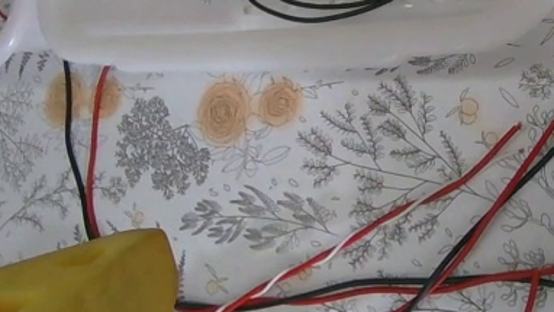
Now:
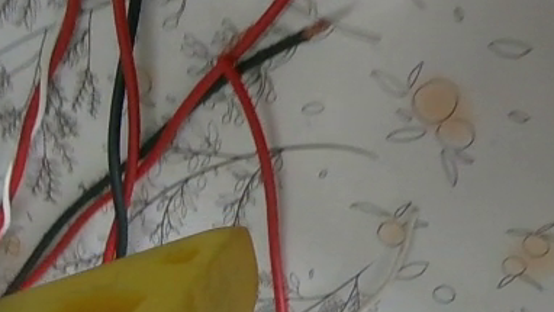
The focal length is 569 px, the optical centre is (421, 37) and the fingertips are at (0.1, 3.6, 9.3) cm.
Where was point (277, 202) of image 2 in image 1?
out of view
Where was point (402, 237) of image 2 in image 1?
out of view
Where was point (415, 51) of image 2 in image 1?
out of view
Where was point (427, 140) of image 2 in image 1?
out of view
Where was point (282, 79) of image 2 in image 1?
[553, 299]
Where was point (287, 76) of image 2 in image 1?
out of view
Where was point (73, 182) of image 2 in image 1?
[376, 266]
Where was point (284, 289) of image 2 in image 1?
out of view
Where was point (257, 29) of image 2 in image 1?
out of view
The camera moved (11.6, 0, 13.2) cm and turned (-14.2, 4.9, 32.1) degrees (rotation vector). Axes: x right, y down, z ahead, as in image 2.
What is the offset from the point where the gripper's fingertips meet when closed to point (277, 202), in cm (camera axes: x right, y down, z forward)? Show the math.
In image 1: out of view, so can't triangulate
Estimated depth ≈ 16.8 cm
Right of the camera = (x - centre x) · depth / focal length = (277 - 421) · 16.8 / 569 = -4.3 cm
Down from the camera = (y - centre y) · depth / focal length = (202 - 37) · 16.8 / 569 = 4.9 cm
Offset = (right, down, depth) - fingertips = (-4.3, 4.9, 16.8) - (0.1, 3.6, 9.3) = (-4.4, 1.3, 7.5) cm
Between the fingers? no
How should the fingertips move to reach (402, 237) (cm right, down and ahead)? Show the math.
In image 1: out of view, so can't triangulate
Estimated depth ≈ 15.9 cm
Right of the camera = (x - centre x) · depth / focal length = (402 - 421) · 15.9 / 569 = -0.5 cm
Down from the camera = (y - centre y) · depth / focal length = (237 - 37) · 15.9 / 569 = 5.6 cm
Offset = (right, down, depth) - fingertips = (-0.5, 5.6, 15.9) - (0.1, 3.6, 9.3) = (-0.6, 2.0, 6.6) cm
Between the fingers? no
